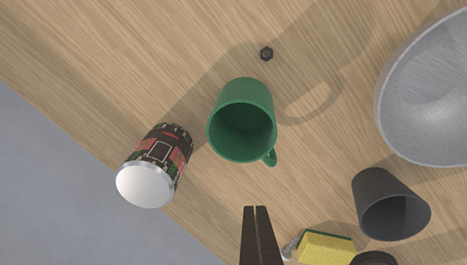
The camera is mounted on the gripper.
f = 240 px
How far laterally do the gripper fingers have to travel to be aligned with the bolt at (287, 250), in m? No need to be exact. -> Approximately 0.09 meters right.
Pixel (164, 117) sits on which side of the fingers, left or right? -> Left, I think.
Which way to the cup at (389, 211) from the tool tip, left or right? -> Easy: right.
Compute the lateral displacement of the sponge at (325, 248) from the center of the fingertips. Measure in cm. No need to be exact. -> 15 centimeters right, more or less.
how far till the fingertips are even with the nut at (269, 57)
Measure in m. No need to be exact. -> 0.23 meters.
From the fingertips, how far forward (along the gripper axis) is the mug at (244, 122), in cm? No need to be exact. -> 24 centimeters.
